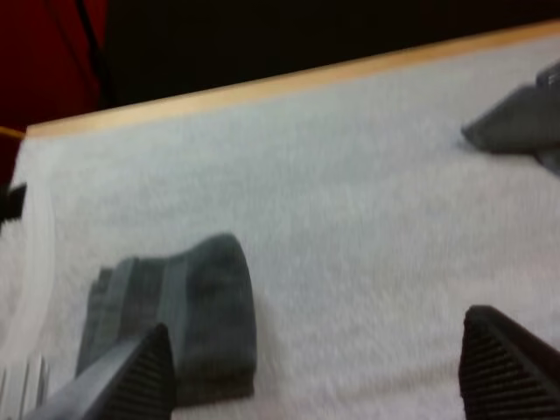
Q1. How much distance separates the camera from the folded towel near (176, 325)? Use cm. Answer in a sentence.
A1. Along the camera's viewing axis, the folded towel near (176, 325) is 44.5 cm out.

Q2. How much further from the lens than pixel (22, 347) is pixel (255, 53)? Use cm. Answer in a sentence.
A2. The range offset of pixel (255, 53) beyond pixel (22, 347) is 77.4 cm.

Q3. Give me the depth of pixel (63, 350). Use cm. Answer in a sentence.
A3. The z-distance from the camera to pixel (63, 350) is 48.0 cm.

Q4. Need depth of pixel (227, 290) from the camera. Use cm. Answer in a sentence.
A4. Looking through the camera, pixel (227, 290) is about 45.9 cm away.

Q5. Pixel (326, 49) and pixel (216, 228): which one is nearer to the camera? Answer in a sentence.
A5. Of pixel (326, 49) and pixel (216, 228), the shallower in depth is pixel (216, 228).

